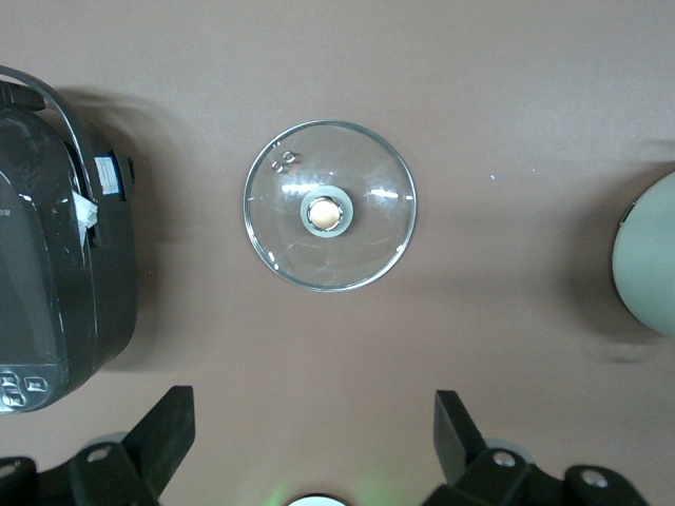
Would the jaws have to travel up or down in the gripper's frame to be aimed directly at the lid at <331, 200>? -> up
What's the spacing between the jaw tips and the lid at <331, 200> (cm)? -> about 38.3 centimetres
